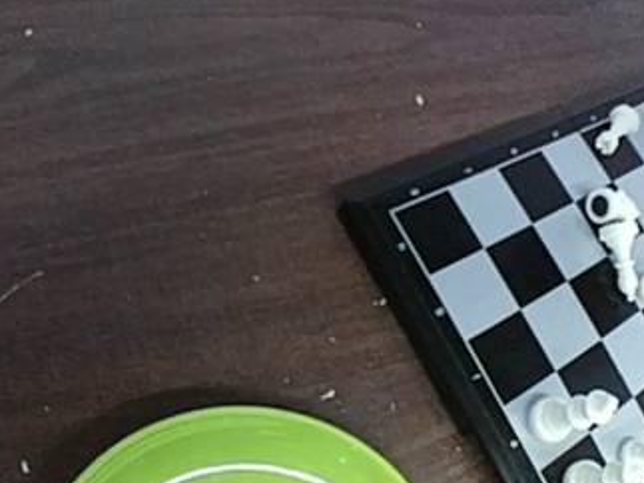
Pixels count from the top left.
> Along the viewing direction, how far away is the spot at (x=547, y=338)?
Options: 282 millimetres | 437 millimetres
282 millimetres
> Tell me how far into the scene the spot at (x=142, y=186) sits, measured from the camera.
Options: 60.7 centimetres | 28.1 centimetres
28.1 centimetres
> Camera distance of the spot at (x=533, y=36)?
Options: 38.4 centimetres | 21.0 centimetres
38.4 centimetres
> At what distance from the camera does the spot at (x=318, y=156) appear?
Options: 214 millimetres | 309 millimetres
309 millimetres
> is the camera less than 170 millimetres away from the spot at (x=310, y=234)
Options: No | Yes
No
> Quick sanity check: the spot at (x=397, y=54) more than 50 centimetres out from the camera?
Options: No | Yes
No
